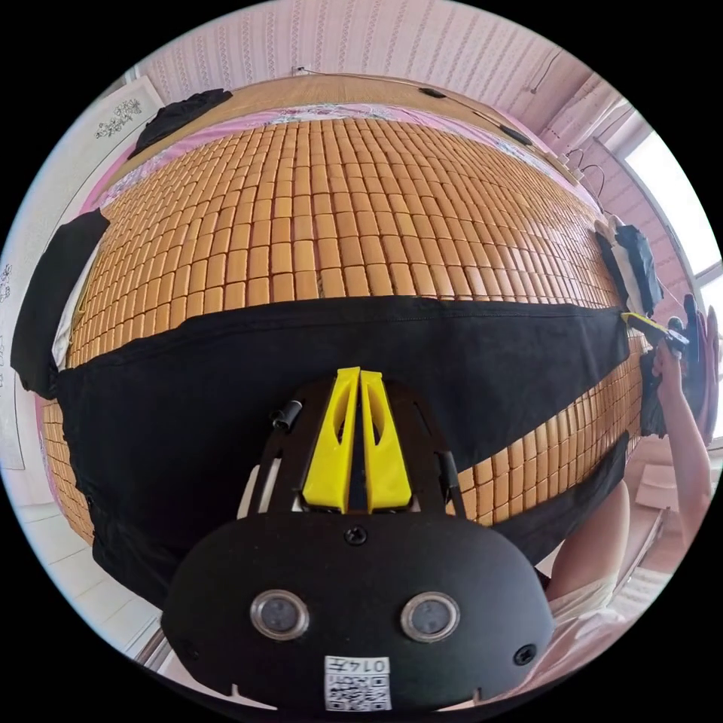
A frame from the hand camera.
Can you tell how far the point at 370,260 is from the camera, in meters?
Approx. 0.217 m
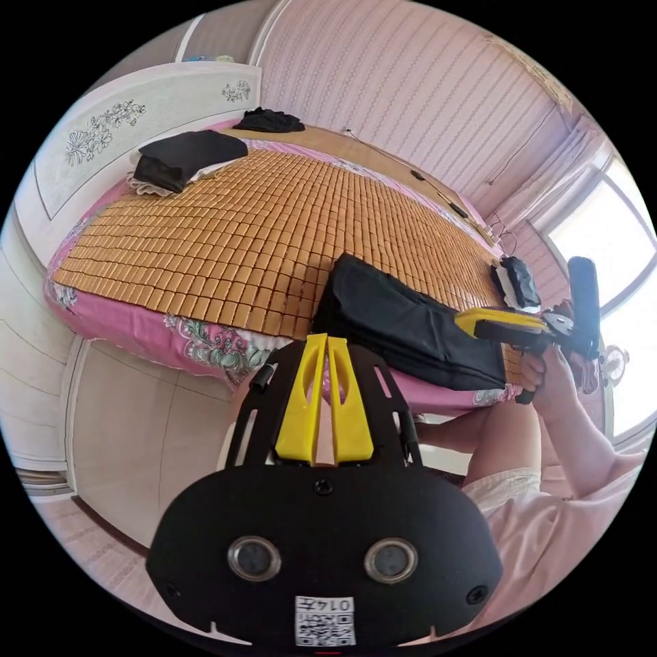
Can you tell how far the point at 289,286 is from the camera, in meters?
Approx. 0.361 m
